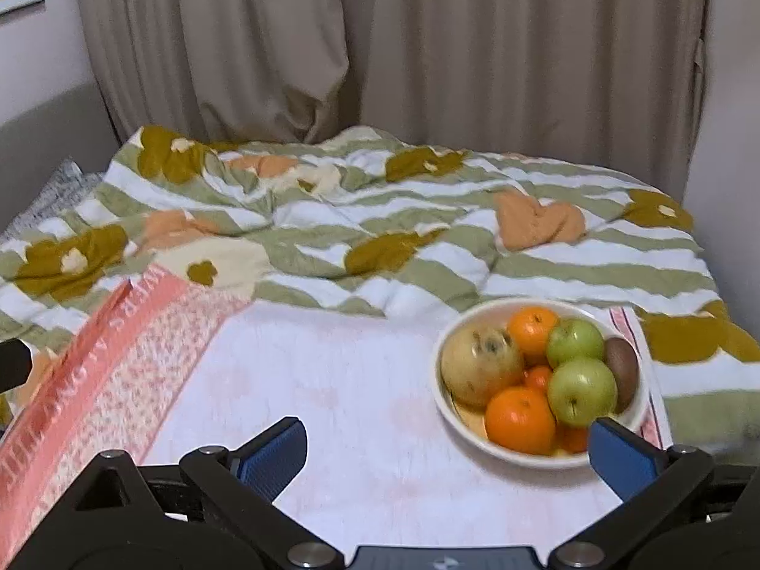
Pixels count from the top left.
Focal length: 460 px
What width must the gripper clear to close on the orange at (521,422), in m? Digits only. 0.057
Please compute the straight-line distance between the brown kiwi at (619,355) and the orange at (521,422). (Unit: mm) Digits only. 116
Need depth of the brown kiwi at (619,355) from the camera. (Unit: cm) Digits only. 38.7
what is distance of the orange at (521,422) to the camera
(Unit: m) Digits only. 0.344
